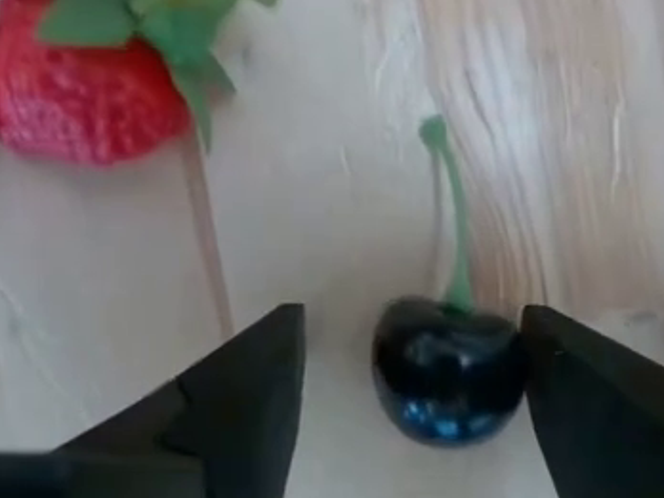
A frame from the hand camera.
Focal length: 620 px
**If the dark cherry at (449, 371) slides right in the image, does the sideways gap between it and the strawberry at (100, 60) get smaller?**
No.

**Reading across the image the way English is read, which one comes earlier, the strawberry at (100, 60) or the dark cherry at (449, 371)?**
The strawberry.

**Which is nearer to bumping into the bottom border of the picture: the dark cherry at (449, 371) or the strawberry at (100, 60)?**
The dark cherry.

**Scanning this photo from bottom to top, which of the strawberry at (100, 60) or the dark cherry at (449, 371) do you reach last?**
The strawberry.

